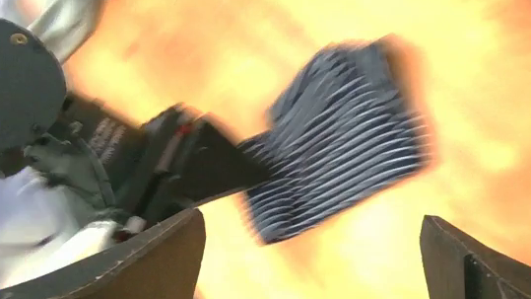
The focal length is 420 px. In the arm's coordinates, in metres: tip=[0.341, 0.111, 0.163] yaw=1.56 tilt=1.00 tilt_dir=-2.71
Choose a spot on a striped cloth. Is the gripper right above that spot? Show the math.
Striped cloth: at (339, 147)
Spot straight below the gripper: (454, 195)
Offset right in the picture ≈ -0.079 m
Offset up in the picture ≈ 0.033 m
Picture right, in the arm's axes = (cos(yaw), sin(yaw)) = (cos(1.56), sin(1.56)) = (0.011, 1.000)
Picture up, in the arm's axes = (-sin(yaw), cos(yaw)) = (-1.000, 0.011)
Move = offset right · picture right + offset up · picture up = -0.079 · (0.011, 1.000) + 0.033 · (-1.000, 0.011) = (-0.034, -0.079) m
Target = tip + move = (0.341, 0.111) + (-0.034, -0.079) = (0.307, 0.032) m
Distance to move = √((-0.034)² + (-0.079)²) = 0.086 m
Lined up (within 0.02 m)? 0.086 ≥ 0.02, so no
